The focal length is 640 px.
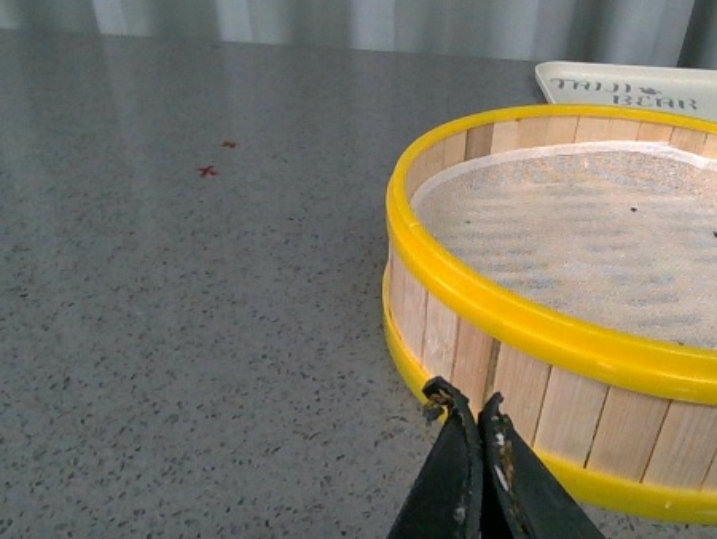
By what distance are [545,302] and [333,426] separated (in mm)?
96

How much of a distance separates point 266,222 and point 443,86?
1.014ft

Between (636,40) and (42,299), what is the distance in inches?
24.64

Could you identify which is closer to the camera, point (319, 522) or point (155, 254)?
point (319, 522)

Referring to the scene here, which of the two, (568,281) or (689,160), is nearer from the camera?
(568,281)

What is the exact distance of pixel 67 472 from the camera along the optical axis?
0.216 meters

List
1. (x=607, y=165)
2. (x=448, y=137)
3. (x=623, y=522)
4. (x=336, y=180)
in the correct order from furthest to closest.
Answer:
(x=336, y=180), (x=607, y=165), (x=448, y=137), (x=623, y=522)

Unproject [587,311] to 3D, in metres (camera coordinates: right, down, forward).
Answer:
(0.090, 0.017, 0.244)

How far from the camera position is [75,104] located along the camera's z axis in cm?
54.4

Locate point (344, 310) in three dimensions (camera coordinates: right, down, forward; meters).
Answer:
(-0.006, 0.019, 0.294)

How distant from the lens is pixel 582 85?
60.8 centimetres

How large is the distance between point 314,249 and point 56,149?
9.09 inches

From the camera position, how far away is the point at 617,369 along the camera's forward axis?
17.1 centimetres

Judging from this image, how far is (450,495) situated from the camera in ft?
0.247

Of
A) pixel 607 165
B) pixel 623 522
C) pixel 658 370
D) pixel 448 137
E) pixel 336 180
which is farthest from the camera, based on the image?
pixel 336 180

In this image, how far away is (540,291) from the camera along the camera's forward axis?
25.6 cm

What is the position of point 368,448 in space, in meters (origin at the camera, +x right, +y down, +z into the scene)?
(0.004, 0.064, 0.223)

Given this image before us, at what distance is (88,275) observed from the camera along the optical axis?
1.052ft

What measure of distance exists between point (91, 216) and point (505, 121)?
0.236 meters

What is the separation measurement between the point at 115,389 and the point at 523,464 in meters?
0.205

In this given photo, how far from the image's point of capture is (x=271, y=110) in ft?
1.750

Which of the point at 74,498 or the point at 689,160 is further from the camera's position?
the point at 689,160

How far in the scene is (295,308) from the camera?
0.970 feet
